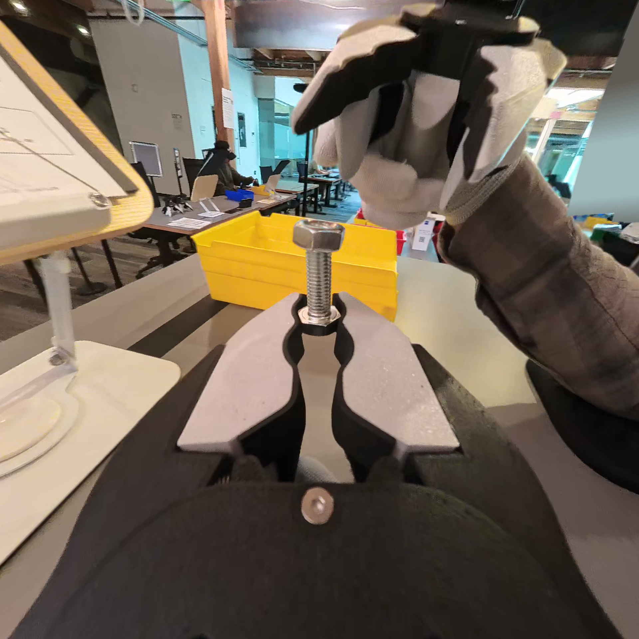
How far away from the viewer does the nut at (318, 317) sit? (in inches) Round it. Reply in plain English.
Maybe 4 in.

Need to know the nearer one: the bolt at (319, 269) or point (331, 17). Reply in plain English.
That's the bolt at (319, 269).

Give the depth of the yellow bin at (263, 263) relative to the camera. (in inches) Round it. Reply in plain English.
Estimated at 14 in.

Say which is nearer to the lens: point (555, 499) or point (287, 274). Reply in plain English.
Point (555, 499) sits closer.

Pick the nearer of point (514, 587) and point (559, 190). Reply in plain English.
Point (514, 587) is nearer.

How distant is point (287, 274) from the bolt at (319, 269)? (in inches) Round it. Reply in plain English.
Roughly 11 in in a straight line.

